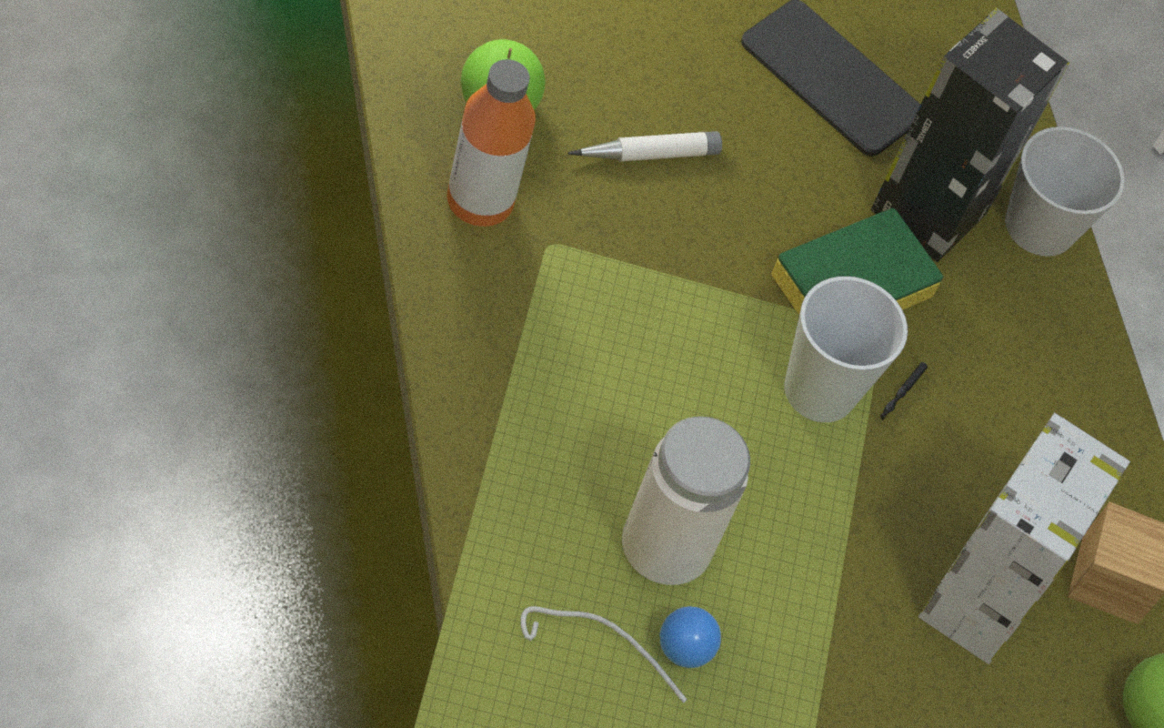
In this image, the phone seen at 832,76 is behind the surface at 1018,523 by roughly 0.39 meters.
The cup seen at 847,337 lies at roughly 1.79 meters from the camera.
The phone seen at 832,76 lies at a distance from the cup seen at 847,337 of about 0.28 meters.
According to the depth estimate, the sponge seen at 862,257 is 1.84 meters from the camera.
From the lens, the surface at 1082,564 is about 1.74 meters away.
